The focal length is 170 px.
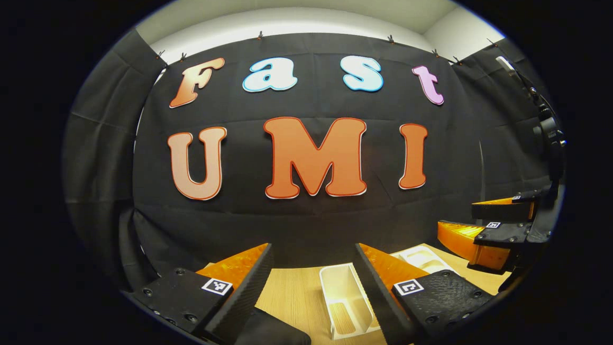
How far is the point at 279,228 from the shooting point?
1.987 feet

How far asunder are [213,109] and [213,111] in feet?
0.040

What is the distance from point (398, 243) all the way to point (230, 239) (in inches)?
28.57

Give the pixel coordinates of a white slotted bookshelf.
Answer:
(344, 299)

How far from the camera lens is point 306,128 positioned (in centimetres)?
57.4

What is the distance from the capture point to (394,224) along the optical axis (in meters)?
0.620

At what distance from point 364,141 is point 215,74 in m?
0.735

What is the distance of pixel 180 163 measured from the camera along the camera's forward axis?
56.8 cm

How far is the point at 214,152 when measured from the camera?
0.574 metres

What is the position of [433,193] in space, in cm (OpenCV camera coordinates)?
(60.0, 11.6, 63.0)

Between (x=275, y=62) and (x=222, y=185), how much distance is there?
0.607 metres

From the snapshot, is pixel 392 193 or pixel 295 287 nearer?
pixel 295 287

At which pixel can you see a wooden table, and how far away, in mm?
[292, 293], 452 mm

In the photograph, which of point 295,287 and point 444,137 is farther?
point 444,137

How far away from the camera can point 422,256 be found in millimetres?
365

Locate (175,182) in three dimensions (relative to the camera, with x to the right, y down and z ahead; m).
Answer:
(-0.563, 0.051, 0.569)

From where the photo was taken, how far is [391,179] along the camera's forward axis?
0.605 metres

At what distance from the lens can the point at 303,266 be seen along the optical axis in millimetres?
631
